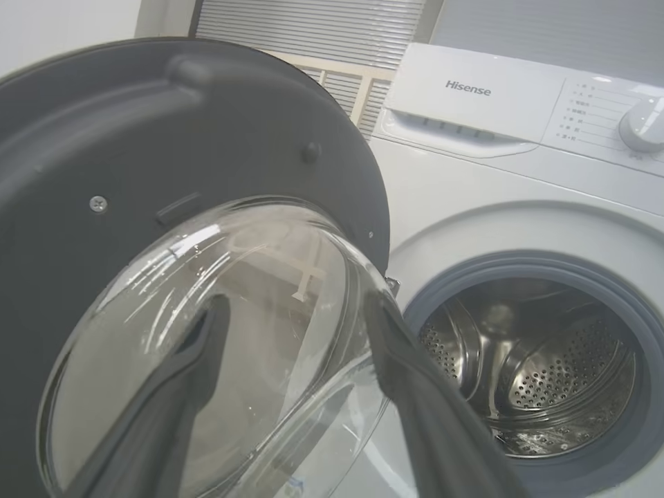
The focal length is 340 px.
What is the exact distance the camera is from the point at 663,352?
1.242 feet

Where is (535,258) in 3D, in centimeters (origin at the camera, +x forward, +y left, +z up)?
(40.5, -23.0, -1.1)

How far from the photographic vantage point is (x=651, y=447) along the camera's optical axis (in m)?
0.39

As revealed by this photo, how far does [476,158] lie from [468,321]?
0.21 metres

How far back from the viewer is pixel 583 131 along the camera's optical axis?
0.39 m

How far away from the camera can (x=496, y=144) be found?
420 millimetres

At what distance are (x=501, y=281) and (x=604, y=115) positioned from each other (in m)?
0.22

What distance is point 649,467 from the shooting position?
1.290 ft

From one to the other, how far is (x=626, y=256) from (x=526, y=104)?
20.2cm

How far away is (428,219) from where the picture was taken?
0.43 m

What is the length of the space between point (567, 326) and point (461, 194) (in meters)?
0.20

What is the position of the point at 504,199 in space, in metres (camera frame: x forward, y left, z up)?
(0.414, -0.201, 0.058)

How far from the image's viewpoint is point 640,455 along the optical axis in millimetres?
395

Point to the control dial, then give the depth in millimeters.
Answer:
[649,124], 374 millimeters

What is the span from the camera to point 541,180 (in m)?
0.41

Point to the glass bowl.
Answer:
(251,290)
